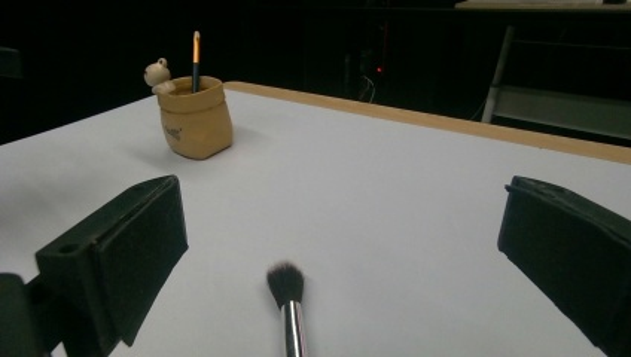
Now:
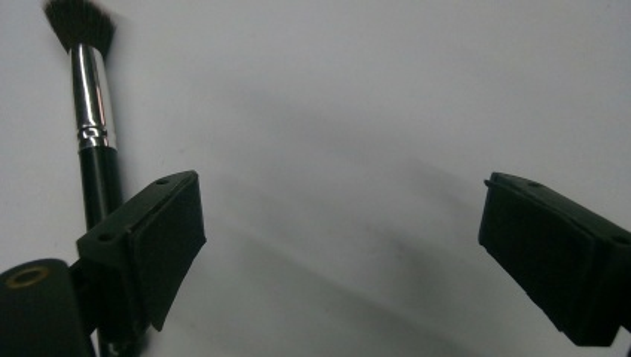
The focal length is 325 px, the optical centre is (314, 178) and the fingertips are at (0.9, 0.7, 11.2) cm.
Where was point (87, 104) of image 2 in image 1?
[295, 351]
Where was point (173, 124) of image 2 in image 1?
out of view
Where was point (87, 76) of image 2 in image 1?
[295, 328]
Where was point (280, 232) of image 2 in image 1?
out of view
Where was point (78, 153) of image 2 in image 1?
out of view
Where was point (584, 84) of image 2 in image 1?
out of view
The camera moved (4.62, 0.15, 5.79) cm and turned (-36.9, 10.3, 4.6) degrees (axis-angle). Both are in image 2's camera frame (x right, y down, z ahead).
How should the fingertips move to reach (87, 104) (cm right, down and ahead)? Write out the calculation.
In image 1: (295, 351)
Lens distortion: small
Corrected for the turn = (295, 351) rotated by (36.9, -10.3, -4.6) degrees = (243, 131)
Disparity in x = 243 - 87 = 156 px
Pixels from centre = 243 - 314 = -71 px
Depth = (focal length × move right - pixels from centre × move ahead) / disparity = (325 × 4.62 - (-71) × 5.79) / 156 = (1501.5 - (-411.09)) / 156 = 1912.59 / 156 = 12.3 cm
Right of the camera = (x - centre x) × depth / focal length = (87 - 314) × 12.3 / 325 = -8.6 cm
Down from the camera = (y - centre y) × depth / focal length = (104 - 178) × 12.3 / 325 = -2.8 cm
From the fingertips = (right, down, depth) - fingertips = (-8.6, -2.8, 12.3) - (0.9, 0.7, 11.2) = (-9.5, -3.5, 1.1) cm
Between the fingers? no
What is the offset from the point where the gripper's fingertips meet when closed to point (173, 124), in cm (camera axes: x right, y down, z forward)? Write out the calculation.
In image 1: out of view, so can't triangulate
Depth by eye ≈ 13.3 cm
Right of the camera = (x - centre x) × depth / focal length = (173 - 314) × 13.3 / 325 = -5.8 cm
Down from the camera = (y - centre y) × depth / focal length = (124 - 178) × 13.3 / 325 = -2.2 cm
From the fingertips = (right, down, depth) - fingertips = (-5.8, -2.2, 13.3) - (0.9, 0.7, 11.2) = (-6.7, -2.9, 2.1) cm
Between the fingers? no
